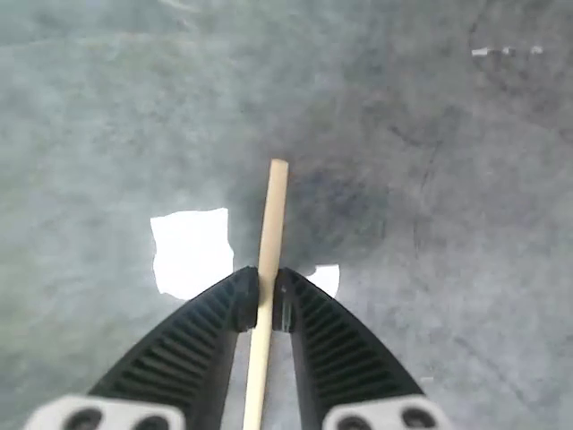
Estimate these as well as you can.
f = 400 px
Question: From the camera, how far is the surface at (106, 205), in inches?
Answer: Approximately 5.1 inches

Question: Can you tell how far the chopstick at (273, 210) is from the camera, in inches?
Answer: Approximately 4.8 inches

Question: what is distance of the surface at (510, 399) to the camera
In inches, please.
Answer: Approximately 5.6 inches

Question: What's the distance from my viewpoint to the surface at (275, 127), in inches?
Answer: Approximately 4.6 inches

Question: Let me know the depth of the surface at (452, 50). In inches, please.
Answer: Approximately 4.2 inches

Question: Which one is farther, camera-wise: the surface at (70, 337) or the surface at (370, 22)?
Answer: The surface at (70, 337)

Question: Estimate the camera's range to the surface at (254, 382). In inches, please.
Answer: Approximately 5.5 inches

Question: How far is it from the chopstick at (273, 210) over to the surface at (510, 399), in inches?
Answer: Approximately 4.3 inches

